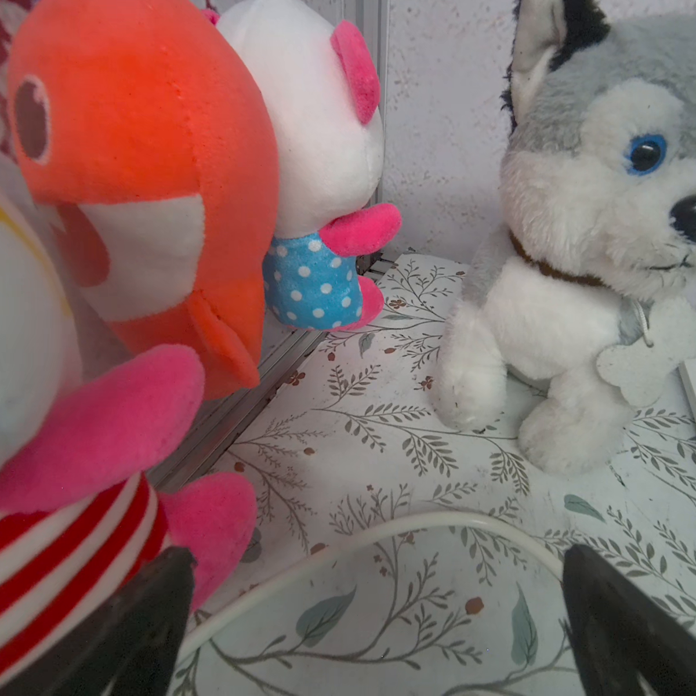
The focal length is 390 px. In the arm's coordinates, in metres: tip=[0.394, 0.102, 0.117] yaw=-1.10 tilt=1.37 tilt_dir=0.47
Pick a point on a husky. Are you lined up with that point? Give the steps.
Husky: at (611, 242)
Going straight down, the gripper lands at: (383, 691)
Gap right in the picture ~ 0.090 m
Gap up in the picture ~ 0.101 m
Picture right, in the arm's axes = (cos(yaw), sin(yaw)) = (cos(-1.10), sin(-1.10)) = (0.454, -0.891)
Picture up, in the arm's axes = (-sin(yaw), cos(yaw)) = (0.891, 0.454)
Move = gap right * picture right + gap up * picture up = 0.090 * (0.454, -0.891) + 0.101 * (0.891, 0.454) = (0.131, -0.034) m
Goal = tip + move = (0.394, 0.102) + (0.131, -0.034) = (0.525, 0.068) m
Length of the move = sqrt(0.131**2 + (-0.034)**2) = 0.135 m
Lined up (within 0.02 m)? 0.135 >= 0.02, so no
